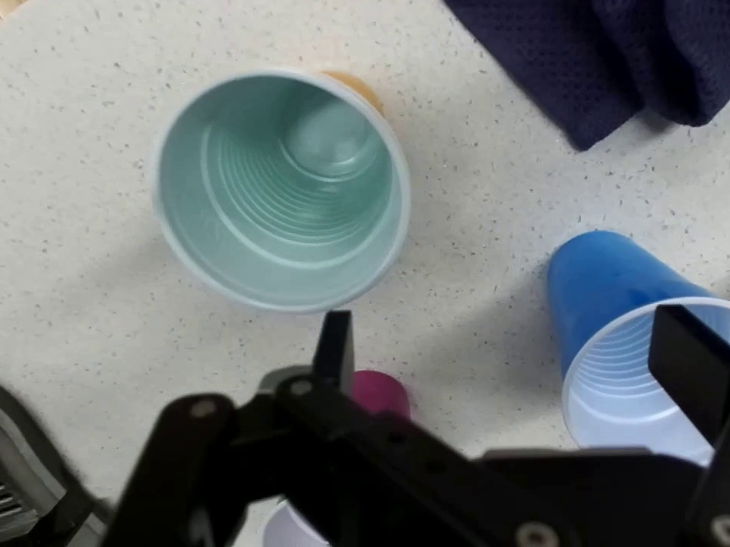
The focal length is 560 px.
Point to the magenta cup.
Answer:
[379, 391]

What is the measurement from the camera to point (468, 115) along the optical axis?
30.0cm

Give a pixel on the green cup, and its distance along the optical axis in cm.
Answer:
(279, 197), 27.3 cm

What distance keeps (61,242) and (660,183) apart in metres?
0.36

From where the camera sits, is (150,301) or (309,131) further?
(150,301)

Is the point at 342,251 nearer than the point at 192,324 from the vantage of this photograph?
Yes

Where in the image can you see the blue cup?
[595,278]

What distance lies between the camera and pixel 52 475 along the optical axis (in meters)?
0.42

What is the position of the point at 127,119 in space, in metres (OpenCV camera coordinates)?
(-0.132, -0.086, 0.319)

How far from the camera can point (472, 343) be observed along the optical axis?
0.36 meters

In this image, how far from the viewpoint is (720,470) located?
0.257ft

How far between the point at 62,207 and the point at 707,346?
0.35 meters

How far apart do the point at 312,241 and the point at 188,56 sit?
0.430 feet

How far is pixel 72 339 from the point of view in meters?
0.39

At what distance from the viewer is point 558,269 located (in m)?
0.31

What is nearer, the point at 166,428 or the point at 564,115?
the point at 166,428

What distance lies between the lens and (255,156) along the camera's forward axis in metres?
0.27

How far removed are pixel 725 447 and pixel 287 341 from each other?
31.0 cm

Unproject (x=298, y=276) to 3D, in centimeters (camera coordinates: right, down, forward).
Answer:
(-2.7, 0.1, 23.2)

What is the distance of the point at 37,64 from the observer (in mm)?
310
